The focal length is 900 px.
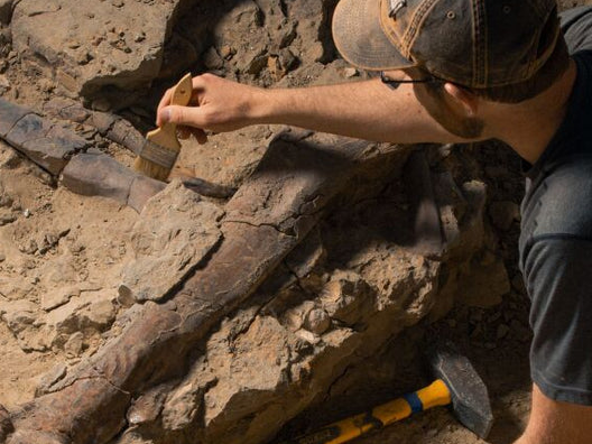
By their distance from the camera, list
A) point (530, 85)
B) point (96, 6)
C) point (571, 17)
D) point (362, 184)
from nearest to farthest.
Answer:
point (530, 85) → point (571, 17) → point (362, 184) → point (96, 6)

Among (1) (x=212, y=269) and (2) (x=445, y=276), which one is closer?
(1) (x=212, y=269)

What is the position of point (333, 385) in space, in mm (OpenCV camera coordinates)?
(131, 567, 3118)

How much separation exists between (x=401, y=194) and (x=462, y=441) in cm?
89

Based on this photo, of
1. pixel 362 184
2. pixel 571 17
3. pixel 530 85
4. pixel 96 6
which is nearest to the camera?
pixel 530 85

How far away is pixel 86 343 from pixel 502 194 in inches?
69.0

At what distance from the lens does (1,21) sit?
147 inches

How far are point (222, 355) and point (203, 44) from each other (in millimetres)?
1562

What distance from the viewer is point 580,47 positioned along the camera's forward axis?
2365 millimetres

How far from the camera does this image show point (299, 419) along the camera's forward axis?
3.09 m

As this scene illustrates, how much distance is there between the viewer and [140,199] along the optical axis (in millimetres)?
3164

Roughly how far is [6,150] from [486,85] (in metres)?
2.10

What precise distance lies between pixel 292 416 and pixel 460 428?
64 centimetres

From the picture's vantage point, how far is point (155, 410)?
8.49 feet

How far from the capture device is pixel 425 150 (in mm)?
3138

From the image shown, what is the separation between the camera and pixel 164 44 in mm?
3551

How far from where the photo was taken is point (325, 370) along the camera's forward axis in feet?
9.53

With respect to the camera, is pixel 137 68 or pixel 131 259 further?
pixel 137 68

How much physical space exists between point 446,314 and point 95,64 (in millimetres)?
1664

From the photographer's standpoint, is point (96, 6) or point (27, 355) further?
point (96, 6)

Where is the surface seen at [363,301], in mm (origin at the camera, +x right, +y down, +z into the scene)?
(218, 254, 2887)

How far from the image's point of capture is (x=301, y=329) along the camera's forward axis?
110 inches

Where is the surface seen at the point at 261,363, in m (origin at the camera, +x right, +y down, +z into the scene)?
(-0.10, 0.42, 2.68)
